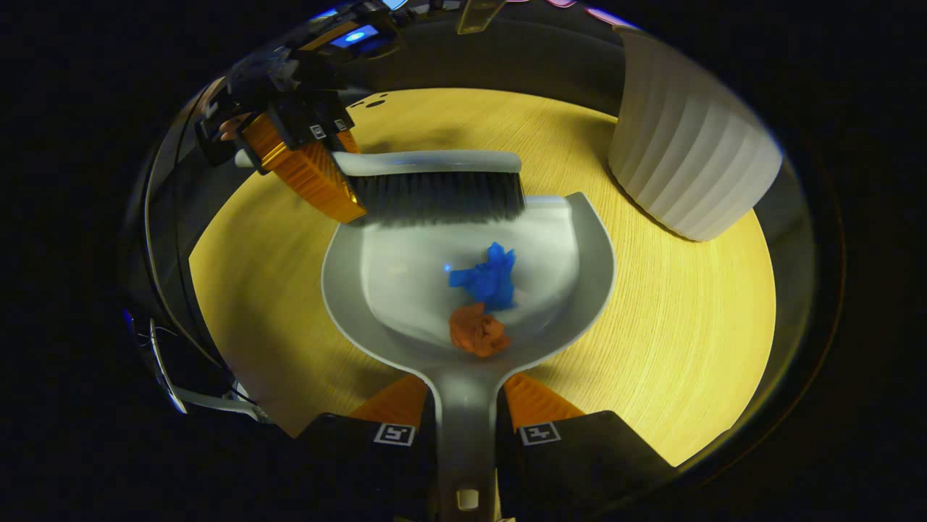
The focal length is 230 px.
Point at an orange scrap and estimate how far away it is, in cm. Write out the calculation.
Position in the image: (476, 330)
Opposite edges: (451, 341), (499, 321)
Span in the image = √((499 - 451)² + (341 - 321)²) = 52 px
Physical span ≈ 3.4 cm
Depth = focal length · physical span / span in the image = 230 · 3.4 / 52 = 15.0 cm
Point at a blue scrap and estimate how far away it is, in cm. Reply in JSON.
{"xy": [487, 278], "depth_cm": 15.7}
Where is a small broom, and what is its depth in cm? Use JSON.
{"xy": [434, 185], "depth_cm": 15.3}
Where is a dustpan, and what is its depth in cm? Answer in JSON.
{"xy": [405, 290], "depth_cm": 16.7}
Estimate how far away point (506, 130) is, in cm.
27.2
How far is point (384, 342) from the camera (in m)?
0.136
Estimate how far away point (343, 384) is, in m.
0.136
